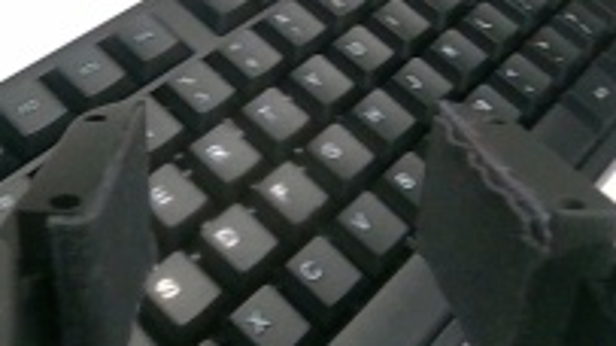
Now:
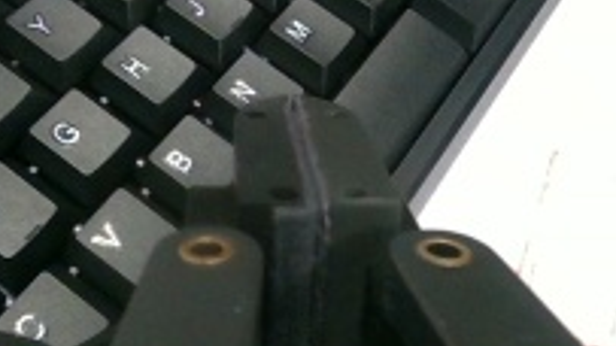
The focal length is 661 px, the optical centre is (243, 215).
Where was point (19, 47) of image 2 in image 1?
[297, 91]
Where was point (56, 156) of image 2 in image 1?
[322, 164]
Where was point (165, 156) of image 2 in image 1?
[395, 175]
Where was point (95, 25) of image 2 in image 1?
[348, 84]
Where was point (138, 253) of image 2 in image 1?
[377, 233]
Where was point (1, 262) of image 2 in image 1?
[291, 225]
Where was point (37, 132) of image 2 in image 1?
[311, 147]
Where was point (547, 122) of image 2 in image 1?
out of view
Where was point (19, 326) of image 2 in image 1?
[303, 266]
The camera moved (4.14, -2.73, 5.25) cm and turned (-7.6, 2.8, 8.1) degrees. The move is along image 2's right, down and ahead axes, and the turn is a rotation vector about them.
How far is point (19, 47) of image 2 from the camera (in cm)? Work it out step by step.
Match in image 1: (297, 91)
Lens distortion: small
Corrected for the turn = (297, 91) rotated by (7.6, -2.8, -8.1) degrees = (241, -6)
Parallax in x = 241 - 19 = 222 px
Pixels from centre = 241 - 243 = -2 px
Depth = (focal length · move right - pixels from centre · move ahead) / parallax = (661 · 4.14 - (-2) · 5.25) / 222 = (2736.54 - (-10.5)) / 222 = 2747.04 / 222 = 12.4 cm
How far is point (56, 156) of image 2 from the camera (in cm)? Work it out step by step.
Match in image 1: (322, 164)
Lens distortion: small
Corrected for the turn = (322, 164) rotated by (7.6, -2.8, -8.1) degrees = (276, 66)
Parallax in x = 276 - 56 = 220 px
Pixels from centre = 276 - 243 = 33 px
Depth = (focal length · move right - pixels from centre · move ahead) / parallax = (661 · 4.14 - 33 · 5.25) / 220 = (2736.54 - 173.25) / 220 = 2563.29 / 220 = 11.7 cm
